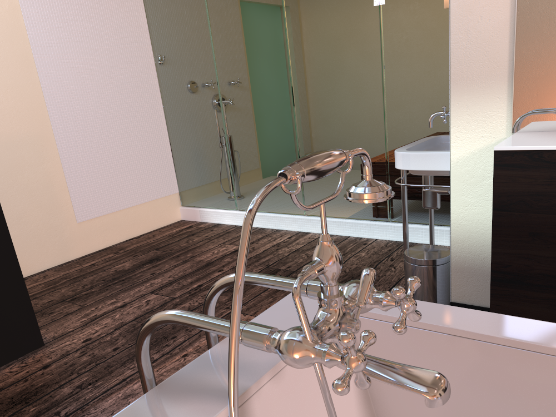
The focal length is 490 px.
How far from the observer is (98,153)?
383cm

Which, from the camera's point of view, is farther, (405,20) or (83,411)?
(405,20)

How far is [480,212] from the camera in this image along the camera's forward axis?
79.6 inches

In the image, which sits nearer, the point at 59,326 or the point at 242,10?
the point at 59,326

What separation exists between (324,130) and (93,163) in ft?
5.86

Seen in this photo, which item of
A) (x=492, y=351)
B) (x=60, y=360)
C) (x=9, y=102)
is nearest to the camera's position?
(x=492, y=351)

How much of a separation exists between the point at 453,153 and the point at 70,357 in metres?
1.92

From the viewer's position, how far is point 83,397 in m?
1.93

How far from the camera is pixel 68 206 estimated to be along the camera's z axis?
365 centimetres

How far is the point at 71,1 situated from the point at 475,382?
12.4 ft

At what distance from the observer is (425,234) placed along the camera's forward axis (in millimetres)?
3274

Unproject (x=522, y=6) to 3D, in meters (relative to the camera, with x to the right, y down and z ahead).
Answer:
(0.85, -0.70, 1.74)

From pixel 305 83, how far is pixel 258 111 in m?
0.47

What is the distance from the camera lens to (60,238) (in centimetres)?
362

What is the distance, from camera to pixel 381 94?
320 centimetres

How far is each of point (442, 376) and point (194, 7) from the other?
3.82 meters

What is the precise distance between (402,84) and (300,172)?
110 inches

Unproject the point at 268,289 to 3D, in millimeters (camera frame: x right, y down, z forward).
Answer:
(-55, 464, 2789)

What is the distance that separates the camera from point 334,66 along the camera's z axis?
11.0 ft

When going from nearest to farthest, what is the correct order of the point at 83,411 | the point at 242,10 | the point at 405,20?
the point at 83,411 → the point at 405,20 → the point at 242,10

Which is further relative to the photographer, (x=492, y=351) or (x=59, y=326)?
(x=59, y=326)

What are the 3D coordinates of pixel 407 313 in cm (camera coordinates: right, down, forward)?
(17, 14, 65)

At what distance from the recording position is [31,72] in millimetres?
3398
